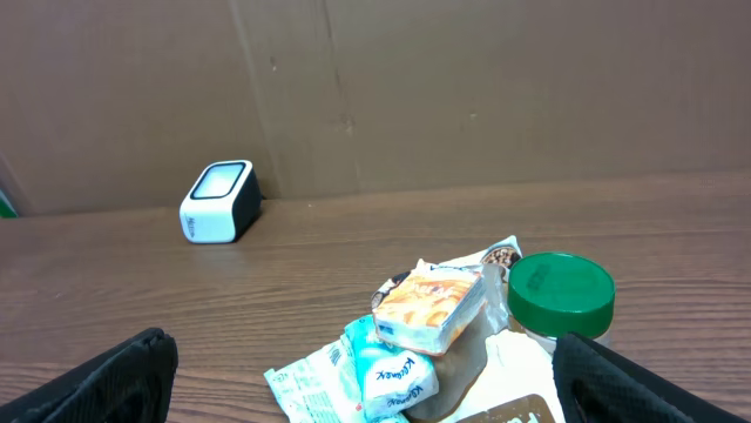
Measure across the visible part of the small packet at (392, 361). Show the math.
Real size ≈ 4.2 cm
Endpoints: (356, 371), (419, 354)
Size in the image = √((419 − 356)² + (371 − 354)²) = 65 px
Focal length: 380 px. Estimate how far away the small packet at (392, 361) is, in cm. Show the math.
Depth = focal length × real size / size in the image = 380 × 4.2 / 65 = 24.6 cm
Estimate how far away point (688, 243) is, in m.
0.39
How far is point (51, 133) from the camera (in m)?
0.73
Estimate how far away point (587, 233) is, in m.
0.44
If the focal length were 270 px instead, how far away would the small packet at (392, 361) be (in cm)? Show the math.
Depth = focal length × real size / size in the image = 270 × 4.2 / 65 = 17.4 cm
